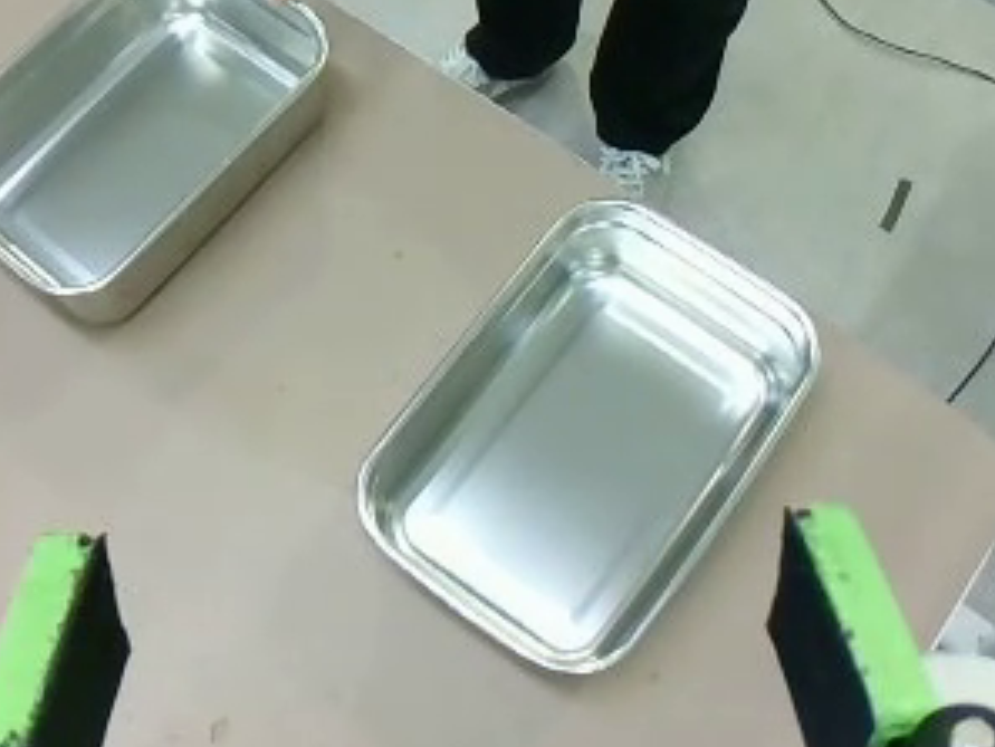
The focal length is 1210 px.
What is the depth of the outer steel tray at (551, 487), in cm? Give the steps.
Actual size ≈ 13.6 cm
Opposite edges: (466, 337), (718, 526)
Size in the image = √((718 - 466)² + (526 - 337)²) = 315 px
Distance = focal length × actual size / size in the image = 1210 × 13.6 / 315 = 52.2 cm
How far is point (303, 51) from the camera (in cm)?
59.1
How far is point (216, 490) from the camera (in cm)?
52.1
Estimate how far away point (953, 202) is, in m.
1.57
